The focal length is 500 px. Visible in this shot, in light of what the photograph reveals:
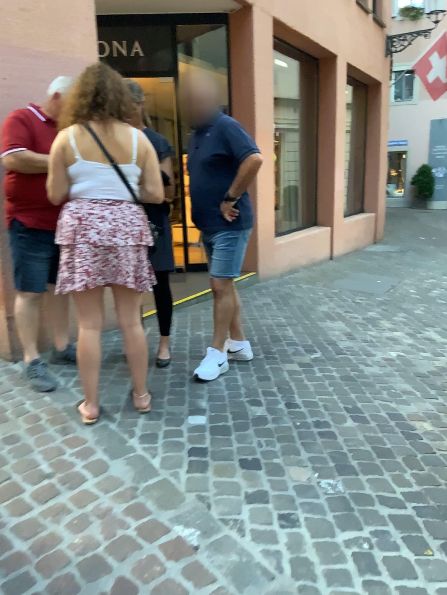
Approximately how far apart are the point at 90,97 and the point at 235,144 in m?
0.88

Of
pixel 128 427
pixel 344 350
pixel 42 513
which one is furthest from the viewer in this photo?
pixel 344 350

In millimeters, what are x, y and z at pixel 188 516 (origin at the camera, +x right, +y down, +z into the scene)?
(-115, 766, 1691)

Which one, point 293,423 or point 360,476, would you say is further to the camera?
point 293,423

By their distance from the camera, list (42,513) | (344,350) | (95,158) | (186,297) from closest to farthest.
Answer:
(42,513)
(95,158)
(344,350)
(186,297)

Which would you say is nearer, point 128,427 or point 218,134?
point 128,427

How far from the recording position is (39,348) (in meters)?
3.19

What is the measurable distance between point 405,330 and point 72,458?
2991 millimetres

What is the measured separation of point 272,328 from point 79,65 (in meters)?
2.35

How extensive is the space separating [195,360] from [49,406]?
1013mm

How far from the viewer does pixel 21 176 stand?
264 centimetres

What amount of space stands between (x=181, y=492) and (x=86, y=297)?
0.95 m

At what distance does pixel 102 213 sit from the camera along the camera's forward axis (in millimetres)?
2172

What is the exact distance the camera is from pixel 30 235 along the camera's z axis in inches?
106

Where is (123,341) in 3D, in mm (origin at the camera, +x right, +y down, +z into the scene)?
(-460, 236, 2307)

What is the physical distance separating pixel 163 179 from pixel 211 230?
16.9 inches

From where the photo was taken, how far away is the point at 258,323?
4.11m

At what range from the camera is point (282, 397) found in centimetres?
268

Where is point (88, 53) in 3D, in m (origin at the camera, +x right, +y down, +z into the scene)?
(-0.91, -1.61, 3.37)

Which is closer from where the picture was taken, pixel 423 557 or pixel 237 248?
pixel 423 557

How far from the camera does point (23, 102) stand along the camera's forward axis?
2.97m

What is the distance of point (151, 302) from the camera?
3070 mm

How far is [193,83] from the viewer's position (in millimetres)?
2840
